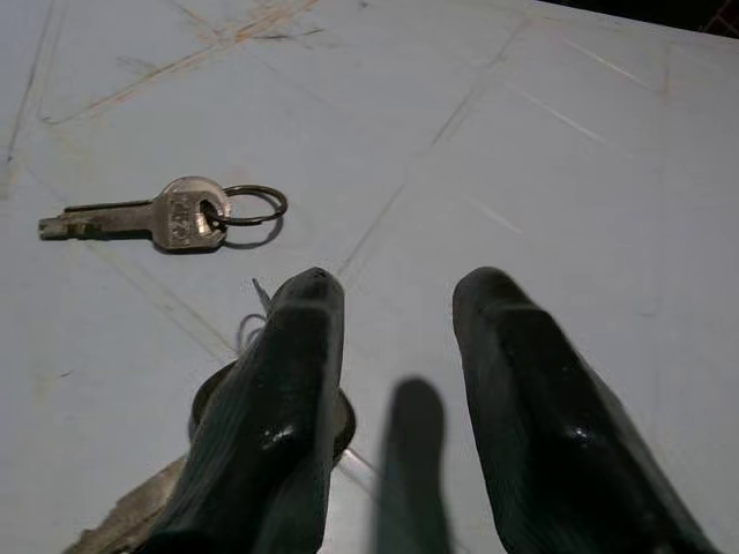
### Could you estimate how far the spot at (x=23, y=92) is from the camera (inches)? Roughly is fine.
6 inches.

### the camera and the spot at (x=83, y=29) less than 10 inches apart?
Yes.

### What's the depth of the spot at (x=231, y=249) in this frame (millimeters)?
143 millimeters.

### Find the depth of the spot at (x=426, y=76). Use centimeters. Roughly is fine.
24 centimeters.

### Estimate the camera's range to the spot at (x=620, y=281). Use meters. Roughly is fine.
0.18 meters.

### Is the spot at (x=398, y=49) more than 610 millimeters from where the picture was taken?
No.

